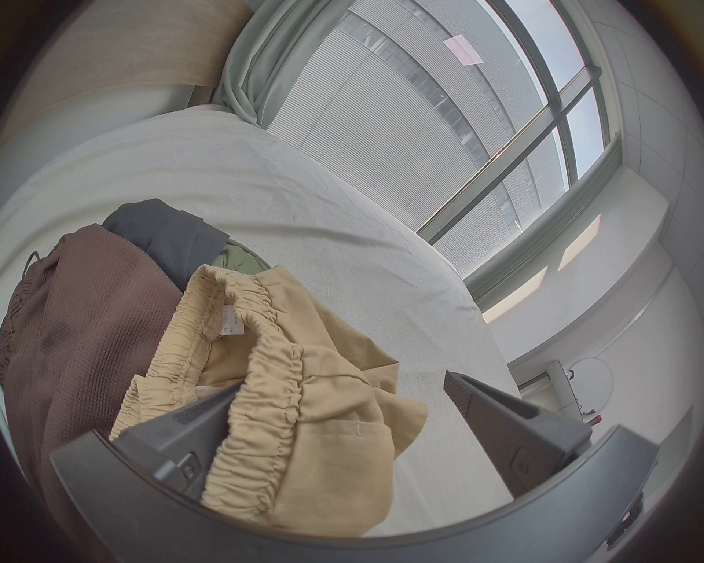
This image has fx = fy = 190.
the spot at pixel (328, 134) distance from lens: 0.88 metres.
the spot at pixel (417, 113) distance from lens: 0.83 metres.
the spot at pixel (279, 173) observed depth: 0.49 metres.
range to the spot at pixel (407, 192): 1.22 metres.
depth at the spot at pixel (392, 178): 1.13 metres.
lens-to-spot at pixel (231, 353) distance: 0.14 metres.
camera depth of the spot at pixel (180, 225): 0.15 metres.
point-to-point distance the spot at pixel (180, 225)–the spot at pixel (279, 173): 0.42 metres.
